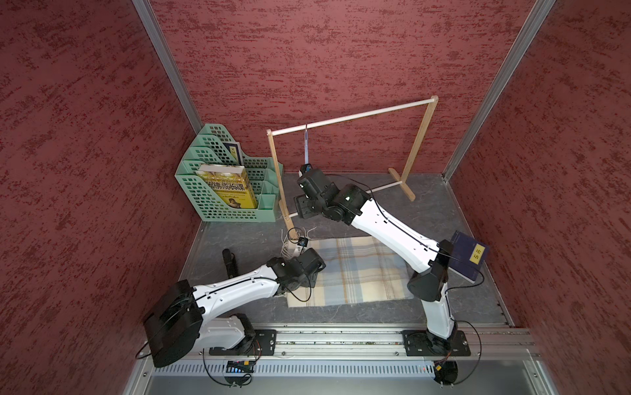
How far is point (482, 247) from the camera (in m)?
0.963
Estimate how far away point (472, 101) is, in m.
0.967
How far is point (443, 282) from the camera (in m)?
0.559
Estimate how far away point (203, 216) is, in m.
1.023
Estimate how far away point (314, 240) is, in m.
0.973
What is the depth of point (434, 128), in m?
1.062
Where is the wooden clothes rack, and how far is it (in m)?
(404, 183), 1.179 m
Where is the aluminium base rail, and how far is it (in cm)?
(294, 344), 76.9 cm
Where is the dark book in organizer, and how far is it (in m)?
(234, 148), 1.104 m
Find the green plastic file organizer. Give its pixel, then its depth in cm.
(220, 183), 89.6 cm
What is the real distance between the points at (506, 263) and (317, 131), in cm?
90.5
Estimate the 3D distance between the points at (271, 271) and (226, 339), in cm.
20.7
